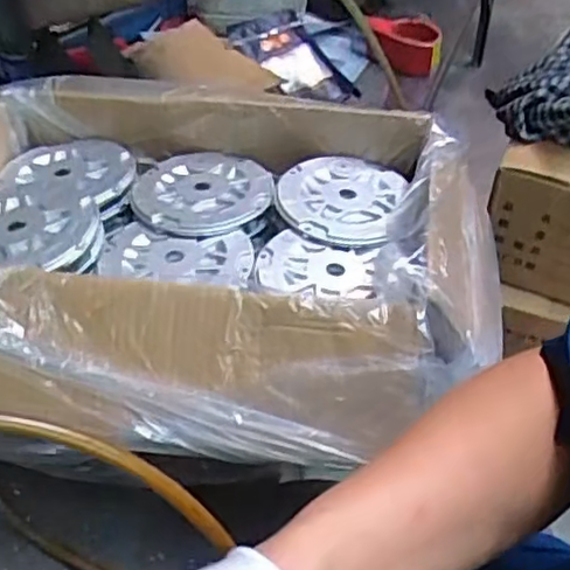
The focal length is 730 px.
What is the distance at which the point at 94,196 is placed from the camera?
688 mm

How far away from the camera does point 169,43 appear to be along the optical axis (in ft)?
3.406

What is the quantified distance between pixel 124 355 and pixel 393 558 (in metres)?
0.294

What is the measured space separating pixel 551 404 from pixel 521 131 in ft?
2.339

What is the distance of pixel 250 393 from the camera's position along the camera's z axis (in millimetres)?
554

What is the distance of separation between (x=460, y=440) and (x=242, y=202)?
385 millimetres

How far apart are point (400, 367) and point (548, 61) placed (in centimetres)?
78.2

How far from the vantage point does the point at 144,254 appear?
26.32 inches

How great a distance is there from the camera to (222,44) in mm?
1070

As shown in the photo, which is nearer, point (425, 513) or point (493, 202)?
point (425, 513)

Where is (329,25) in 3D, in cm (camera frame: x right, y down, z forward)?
(7.5, -42.9, 120.8)

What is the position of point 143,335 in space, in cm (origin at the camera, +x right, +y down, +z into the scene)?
(-10.7, 3.9, 56.4)

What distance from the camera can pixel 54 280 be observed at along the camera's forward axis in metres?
0.580

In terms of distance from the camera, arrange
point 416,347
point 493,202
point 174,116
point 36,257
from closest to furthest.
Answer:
point 416,347 → point 36,257 → point 174,116 → point 493,202

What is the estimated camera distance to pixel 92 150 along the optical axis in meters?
0.768

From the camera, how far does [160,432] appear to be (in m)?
0.557

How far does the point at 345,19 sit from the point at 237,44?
24.8cm

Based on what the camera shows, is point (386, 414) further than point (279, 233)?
No

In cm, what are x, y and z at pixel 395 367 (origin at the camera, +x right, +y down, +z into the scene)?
(8.1, 6.0, 53.2)

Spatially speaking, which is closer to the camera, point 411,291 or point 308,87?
point 411,291

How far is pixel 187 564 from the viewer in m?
0.638

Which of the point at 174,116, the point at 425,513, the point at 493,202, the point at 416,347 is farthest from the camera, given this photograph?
the point at 493,202

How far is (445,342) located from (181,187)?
317mm
